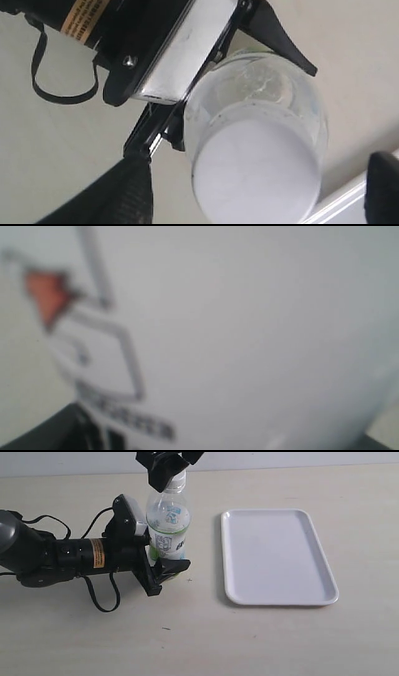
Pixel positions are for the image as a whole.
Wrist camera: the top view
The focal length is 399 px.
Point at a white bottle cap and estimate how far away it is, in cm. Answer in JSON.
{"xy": [255, 179], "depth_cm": 11.4}
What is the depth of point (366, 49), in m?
0.35
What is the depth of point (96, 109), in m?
0.34
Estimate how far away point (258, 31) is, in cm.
26.2
